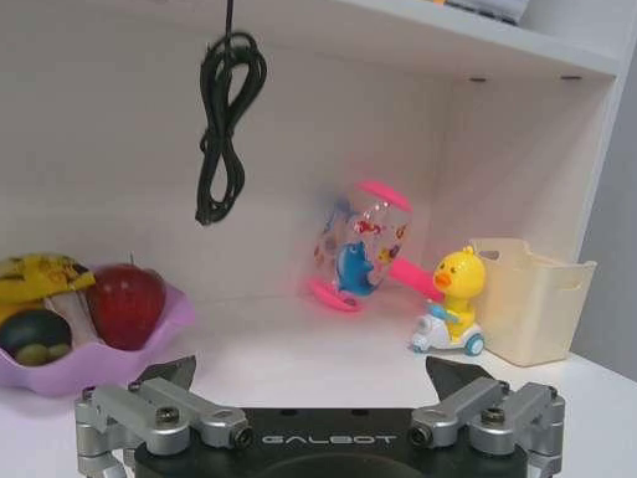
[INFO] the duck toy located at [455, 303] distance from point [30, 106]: 50 centimetres
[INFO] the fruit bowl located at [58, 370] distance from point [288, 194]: 38 centimetres
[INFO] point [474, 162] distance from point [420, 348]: 31 centimetres
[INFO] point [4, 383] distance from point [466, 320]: 47 centimetres
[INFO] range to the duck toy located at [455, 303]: 56 centimetres
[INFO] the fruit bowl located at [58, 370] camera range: 35 centimetres
